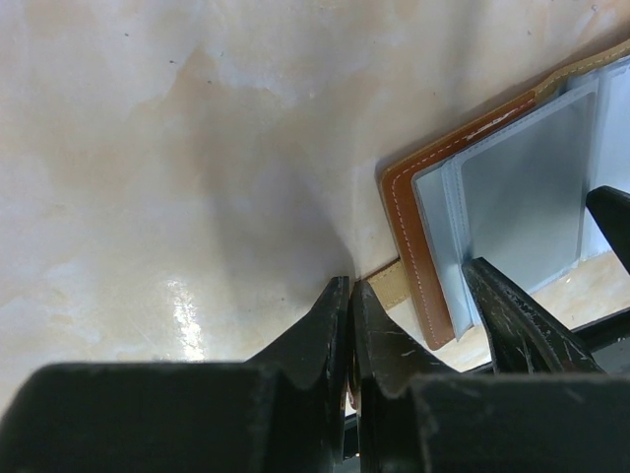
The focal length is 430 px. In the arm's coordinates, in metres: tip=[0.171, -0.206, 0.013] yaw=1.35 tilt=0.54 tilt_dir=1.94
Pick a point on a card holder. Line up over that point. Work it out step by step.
Card holder: at (621, 132)
Where the gripper would land: (344, 286)
Gap right in the image ≈ 0.110 m
Gap up in the image ≈ 0.043 m
Image right, in the arm's axes = (cos(yaw), sin(yaw)) = (cos(1.35), sin(1.35)) = (0.219, 0.976)
Image up, in the arm's axes = (-sin(yaw), cos(yaw)) = (-0.976, 0.219)
Move = gap right · image right + gap up · image up = 0.110 · (0.219, 0.976) + 0.043 · (-0.976, 0.219) = (-0.018, 0.117) m
New position = tip + move = (0.171, -0.206) + (-0.018, 0.117) = (0.153, -0.089) m
Length of the move = √((-0.018)² + 0.117²) = 0.118 m
Lined up before the move (within 0.02 m)? 0.118 ≥ 0.02, so no
